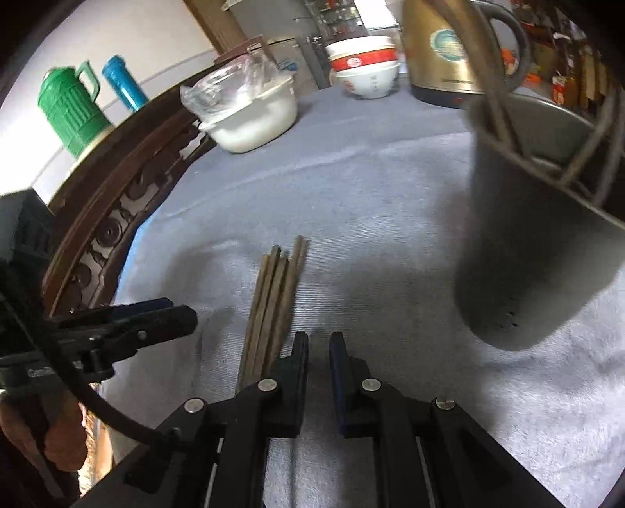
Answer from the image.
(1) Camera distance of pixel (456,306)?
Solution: 11.9cm.
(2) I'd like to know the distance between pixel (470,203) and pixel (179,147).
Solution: 58.1cm.
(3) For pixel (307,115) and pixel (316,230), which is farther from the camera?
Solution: Pixel (307,115).
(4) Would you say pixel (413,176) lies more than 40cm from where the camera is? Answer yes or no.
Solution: No.
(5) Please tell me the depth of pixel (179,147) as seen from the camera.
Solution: 43.9cm.
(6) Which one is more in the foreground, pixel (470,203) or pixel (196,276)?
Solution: Pixel (470,203).
